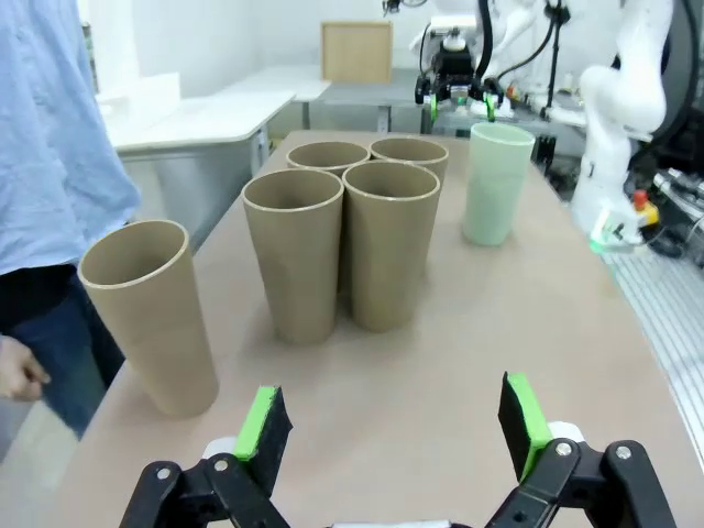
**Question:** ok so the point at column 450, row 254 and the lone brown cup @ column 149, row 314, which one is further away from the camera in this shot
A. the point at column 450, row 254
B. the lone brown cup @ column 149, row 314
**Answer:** A. the point at column 450, row 254

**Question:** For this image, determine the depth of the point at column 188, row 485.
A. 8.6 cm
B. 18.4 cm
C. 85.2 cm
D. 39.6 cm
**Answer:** A. 8.6 cm

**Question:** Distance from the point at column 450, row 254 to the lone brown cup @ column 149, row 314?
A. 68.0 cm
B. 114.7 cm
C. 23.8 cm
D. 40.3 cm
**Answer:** D. 40.3 cm

